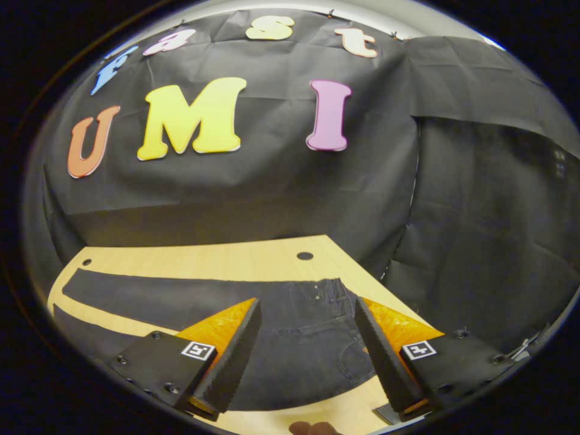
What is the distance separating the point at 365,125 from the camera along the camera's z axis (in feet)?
2.151

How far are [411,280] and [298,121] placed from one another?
1.003 metres

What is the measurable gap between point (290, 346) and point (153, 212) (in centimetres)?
62.0

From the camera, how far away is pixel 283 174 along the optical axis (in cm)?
63.9

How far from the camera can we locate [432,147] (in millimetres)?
694

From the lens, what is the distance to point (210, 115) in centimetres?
49.4

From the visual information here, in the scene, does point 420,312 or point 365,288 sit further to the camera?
point 420,312

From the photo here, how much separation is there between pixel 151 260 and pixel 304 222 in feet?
1.969

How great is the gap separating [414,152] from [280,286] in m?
0.875

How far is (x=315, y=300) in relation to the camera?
38.7cm

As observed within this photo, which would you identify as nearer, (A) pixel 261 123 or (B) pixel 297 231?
(A) pixel 261 123

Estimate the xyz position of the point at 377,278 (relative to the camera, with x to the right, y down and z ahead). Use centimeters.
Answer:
(50.3, 39.9, 98.9)

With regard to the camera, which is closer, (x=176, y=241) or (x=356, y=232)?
(x=176, y=241)

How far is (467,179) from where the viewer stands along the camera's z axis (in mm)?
570

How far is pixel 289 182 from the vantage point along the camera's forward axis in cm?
65.8

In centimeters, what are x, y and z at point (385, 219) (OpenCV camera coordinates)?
(44.4, 0.6, 82.6)

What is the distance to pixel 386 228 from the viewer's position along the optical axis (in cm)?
84.2
